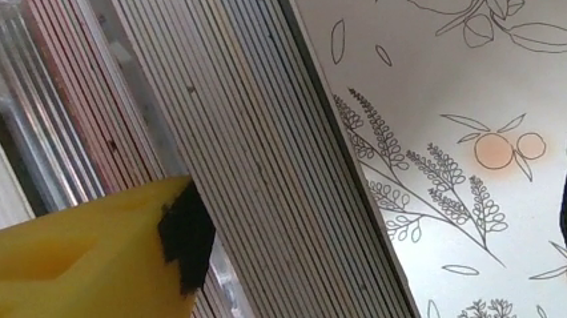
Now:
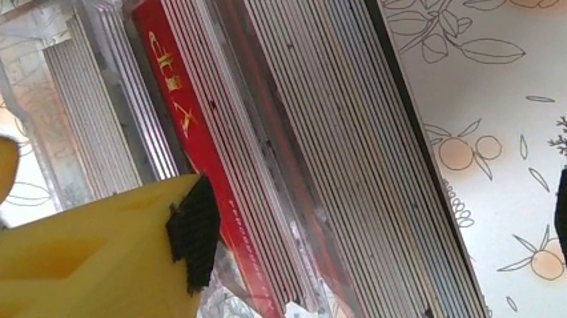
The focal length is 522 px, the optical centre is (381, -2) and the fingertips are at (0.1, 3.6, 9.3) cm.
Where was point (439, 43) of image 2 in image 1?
[485, 25]
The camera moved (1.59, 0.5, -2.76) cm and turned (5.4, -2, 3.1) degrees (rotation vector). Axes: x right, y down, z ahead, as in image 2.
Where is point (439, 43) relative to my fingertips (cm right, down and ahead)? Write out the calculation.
Same point in image 1: (485, 25)
Lens distortion: small
Corrected for the turn = (485, 25) rotated by (-5.4, 2, -3.1) degrees = (508, 69)
Disparity in x = 508 - 439 = 69 px
Pixels from centre = 508 - 381 = 127 px
Depth = (focal length × move right - pixels from centre × move ahead) / disparity = (522 × 1.59 - 127 × (-2.76)) / 69 = (829.98 - (-350.52)) / 69 = 1180.5 / 69 = 17.1 cm
Right of the camera = (x - centre x) × depth / focal length = (439 - 381) × 17.1 / 522 = 1.9 cm
Down from the camera = (y - centre y) × depth / focal length = (43 - (-2)) × 17.1 / 522 = 1.5 cm
From the fingertips = (right, down, depth) - fingertips = (1.9, 1.5, 17.1) - (0.1, 3.6, 9.3) = (1.8, -2.1, 7.8) cm
Between the fingers? no
